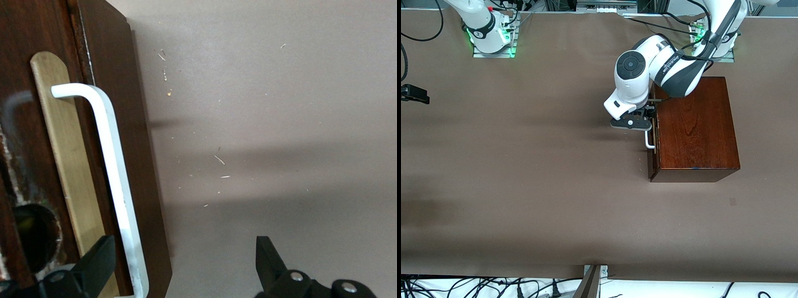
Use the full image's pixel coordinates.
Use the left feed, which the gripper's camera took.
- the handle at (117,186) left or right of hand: left
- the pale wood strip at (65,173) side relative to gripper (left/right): left
